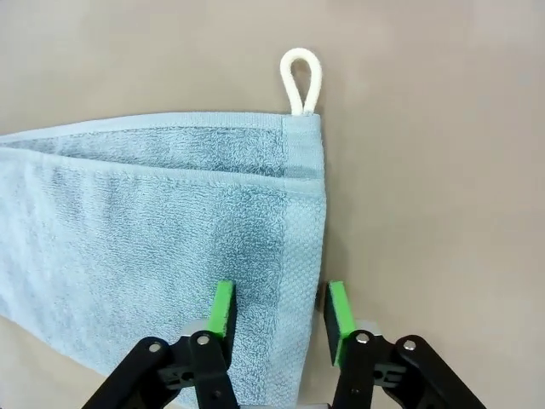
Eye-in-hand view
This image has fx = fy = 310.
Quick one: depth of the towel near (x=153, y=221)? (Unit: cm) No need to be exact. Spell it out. sixteen centimetres
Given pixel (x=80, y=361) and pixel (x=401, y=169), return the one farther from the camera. pixel (x=80, y=361)
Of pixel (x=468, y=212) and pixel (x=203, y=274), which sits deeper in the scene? pixel (x=203, y=274)
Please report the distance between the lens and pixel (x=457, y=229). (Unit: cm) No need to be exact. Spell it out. fourteen centimetres
